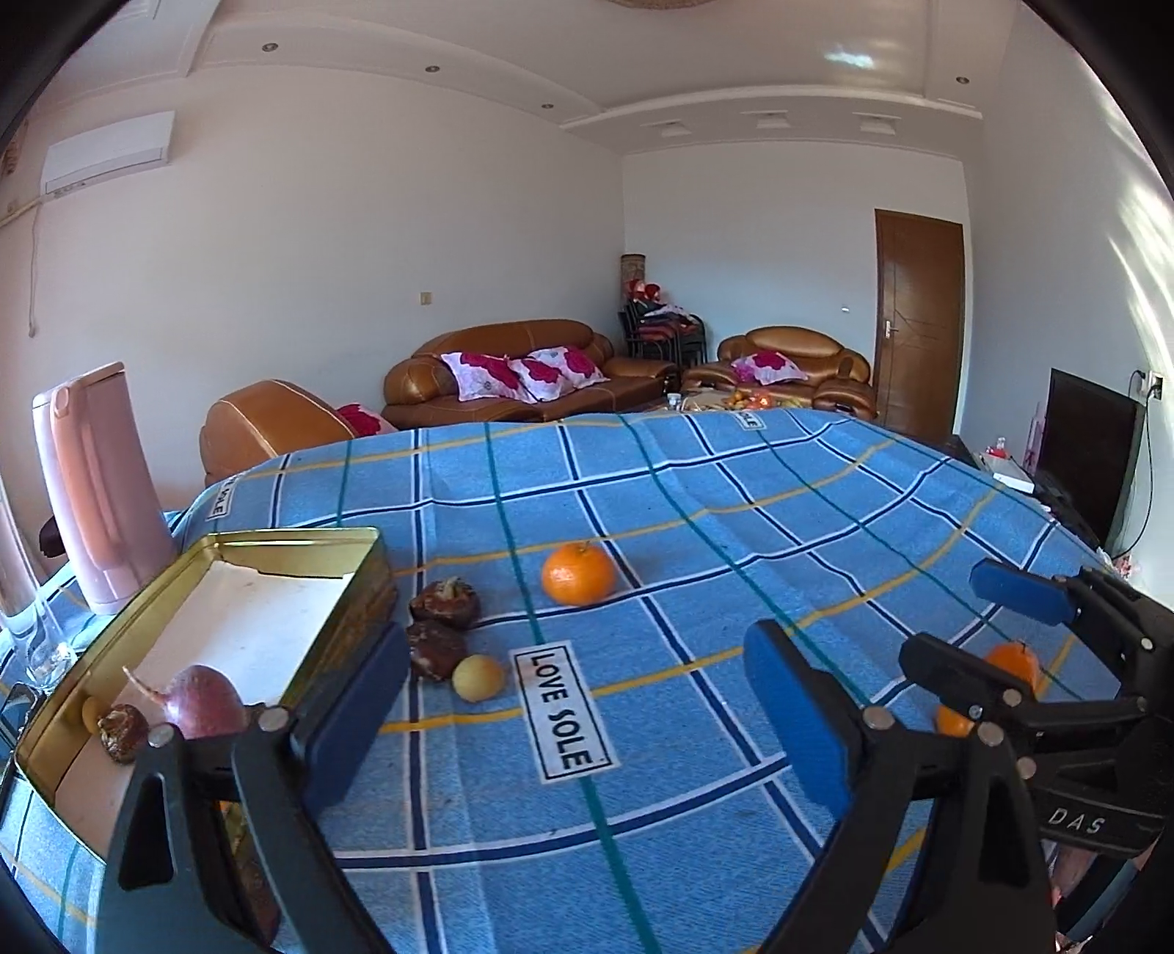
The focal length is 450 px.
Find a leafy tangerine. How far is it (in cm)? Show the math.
Location: (578, 574)
Edge pixels: (541, 573), (618, 573)
Apparent size = 618 - 541 = 77 px
Actual size ≈ 5.1 cm
Distance from the camera = focal length × actual size / apparent size = 450 × 5.1 / 77 = 29.8 cm
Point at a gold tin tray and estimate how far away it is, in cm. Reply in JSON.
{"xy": [367, 580], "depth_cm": 26.1}
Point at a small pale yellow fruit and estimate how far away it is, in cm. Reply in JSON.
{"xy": [479, 677], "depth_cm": 21.7}
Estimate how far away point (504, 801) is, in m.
0.163
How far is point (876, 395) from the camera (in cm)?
337.1
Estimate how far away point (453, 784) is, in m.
0.170
